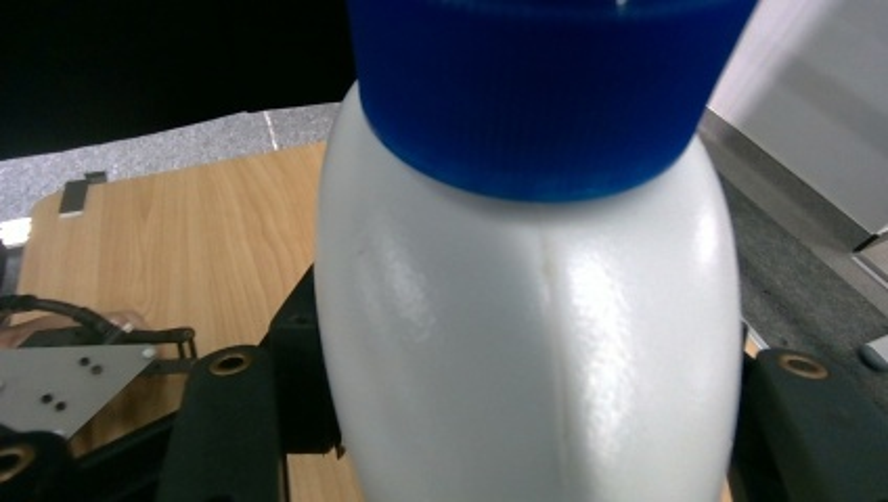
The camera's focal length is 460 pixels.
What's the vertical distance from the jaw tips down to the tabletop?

263 mm

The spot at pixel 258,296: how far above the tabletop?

0 mm

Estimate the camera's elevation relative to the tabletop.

355 mm

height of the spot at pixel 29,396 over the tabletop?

129 mm

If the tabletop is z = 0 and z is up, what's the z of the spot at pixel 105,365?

117 mm

